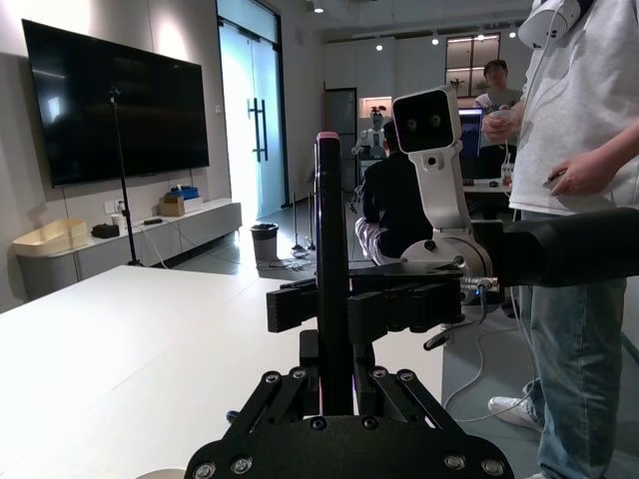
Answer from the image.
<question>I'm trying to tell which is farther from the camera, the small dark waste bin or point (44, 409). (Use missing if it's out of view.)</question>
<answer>small dark waste bin</answer>
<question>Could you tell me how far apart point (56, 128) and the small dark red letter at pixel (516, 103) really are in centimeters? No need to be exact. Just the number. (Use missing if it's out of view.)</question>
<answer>missing</answer>
